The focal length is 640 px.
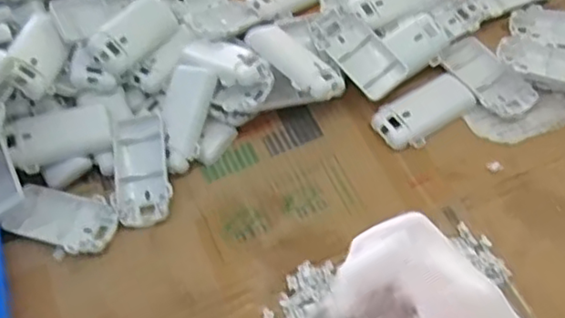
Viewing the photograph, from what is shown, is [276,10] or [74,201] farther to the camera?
[276,10]

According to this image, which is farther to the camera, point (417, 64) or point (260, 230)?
point (417, 64)

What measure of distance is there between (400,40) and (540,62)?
129 mm

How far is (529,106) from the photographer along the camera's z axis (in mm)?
568

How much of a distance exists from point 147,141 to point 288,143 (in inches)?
4.84

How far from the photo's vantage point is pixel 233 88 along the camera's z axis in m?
0.567

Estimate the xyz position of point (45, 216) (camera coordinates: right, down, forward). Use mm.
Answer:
(-198, 48, 538)

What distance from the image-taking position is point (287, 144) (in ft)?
1.875

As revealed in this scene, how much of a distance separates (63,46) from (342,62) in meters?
0.250

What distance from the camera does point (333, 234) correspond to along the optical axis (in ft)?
1.691

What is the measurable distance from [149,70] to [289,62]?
5.36 inches

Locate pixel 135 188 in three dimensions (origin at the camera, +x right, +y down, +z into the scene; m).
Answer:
(-0.125, 0.025, 0.546)

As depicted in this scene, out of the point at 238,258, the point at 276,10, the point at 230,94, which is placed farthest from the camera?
the point at 276,10

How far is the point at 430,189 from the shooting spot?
1.757 ft

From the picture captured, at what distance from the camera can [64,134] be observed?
1.810ft

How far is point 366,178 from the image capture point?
1.783ft

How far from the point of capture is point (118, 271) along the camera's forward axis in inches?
20.17

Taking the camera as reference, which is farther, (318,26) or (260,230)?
(318,26)

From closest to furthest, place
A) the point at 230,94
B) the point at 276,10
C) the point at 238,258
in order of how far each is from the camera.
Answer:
the point at 238,258, the point at 230,94, the point at 276,10

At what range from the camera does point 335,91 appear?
0.549 m

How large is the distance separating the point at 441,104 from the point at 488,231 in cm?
13.0

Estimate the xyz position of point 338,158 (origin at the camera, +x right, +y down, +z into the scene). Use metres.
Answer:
(0.049, -0.001, 0.557)

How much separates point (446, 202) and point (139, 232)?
0.254 meters
